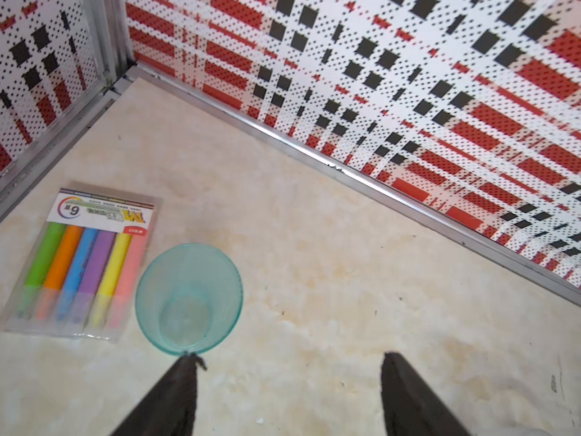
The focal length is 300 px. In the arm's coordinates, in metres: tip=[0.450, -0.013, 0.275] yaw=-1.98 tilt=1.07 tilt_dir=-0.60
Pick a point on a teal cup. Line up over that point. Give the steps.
Teal cup: at (186, 318)
Spot straight below the gripper: (203, 393)
Error right in the image ≈ -0.028 m
Error up in the image ≈ 0.065 m
Image right, in the arm's axes = (cos(yaw), sin(yaw)) = (cos(-1.98), sin(-1.98)) = (-0.398, -0.917)
Image up, in the arm's axes = (-sin(yaw), cos(yaw)) = (0.917, -0.398)
Move = error right * image right + error up * image up = -0.028 * (-0.398, -0.917) + 0.065 * (0.917, -0.398) = (0.071, 0.000) m
New position = tip + move = (0.450, -0.013) + (0.071, 0.000) = (0.521, -0.013) m
Length of the move = sqrt(0.071^2 + 0.000^2) = 0.071 m
Lined up before moving (within 0.02 m)? 0.071 >= 0.02, so no
